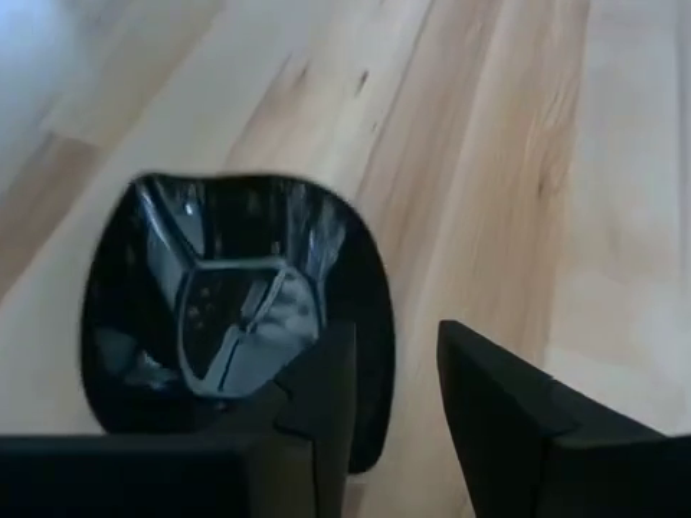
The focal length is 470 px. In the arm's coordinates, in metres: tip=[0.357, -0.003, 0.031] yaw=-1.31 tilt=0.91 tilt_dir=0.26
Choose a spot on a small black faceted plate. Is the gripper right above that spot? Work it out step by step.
Small black faceted plate: at (210, 308)
Where the gripper would land: (391, 391)
Gap right in the picture ≈ -0.055 m
Gap up in the picture ≈ 0.022 m
Picture right, in the arm's axes = (cos(yaw), sin(yaw)) = (cos(-1.31), sin(-1.31)) = (0.258, -0.966)
Picture up, in the arm's axes = (-sin(yaw), cos(yaw)) = (0.966, 0.258)
Move = gap right × picture right + gap up × picture up = -0.055 × (0.258, -0.966) + 0.022 × (0.966, 0.258) = (0.007, 0.059) m
Goal = tip + move = (0.357, -0.003) + (0.007, 0.059) = (0.364, 0.056) m
Length of the move = √(0.007² + 0.059²) = 0.059 m
Lined up (within 0.02 m)? 0.059 ≥ 0.02, so no
